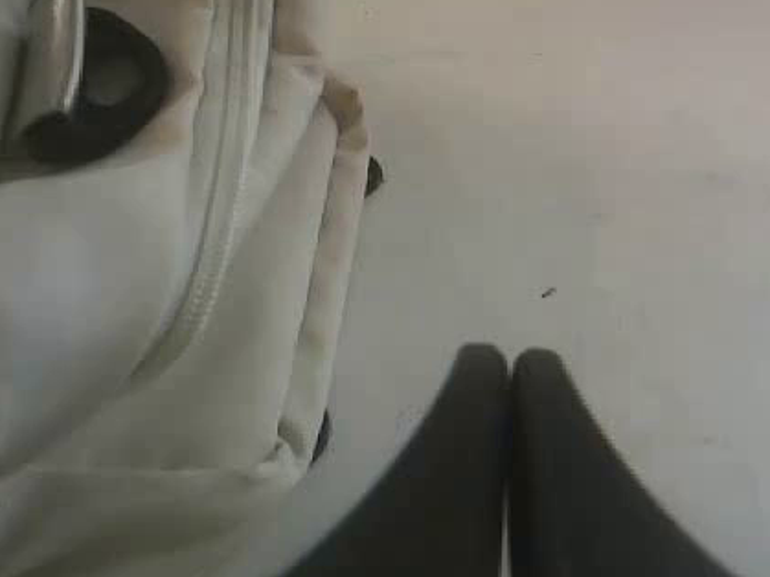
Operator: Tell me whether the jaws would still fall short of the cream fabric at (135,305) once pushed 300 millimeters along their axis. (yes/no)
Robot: No.
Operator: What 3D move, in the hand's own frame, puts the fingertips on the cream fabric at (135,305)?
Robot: Left: 0.095 meters, down: 0.042 meters, forward: 0.107 meters.
